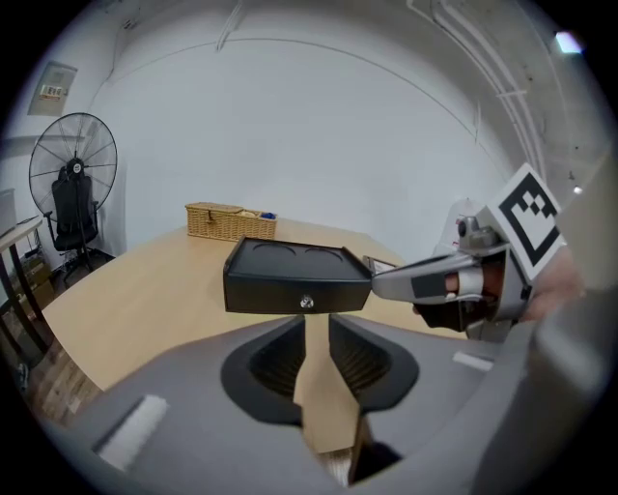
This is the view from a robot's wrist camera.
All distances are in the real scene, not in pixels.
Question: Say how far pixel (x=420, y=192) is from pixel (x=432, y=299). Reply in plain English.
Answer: It's about 129.9 cm.

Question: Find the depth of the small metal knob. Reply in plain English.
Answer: Estimated at 21.0 cm.

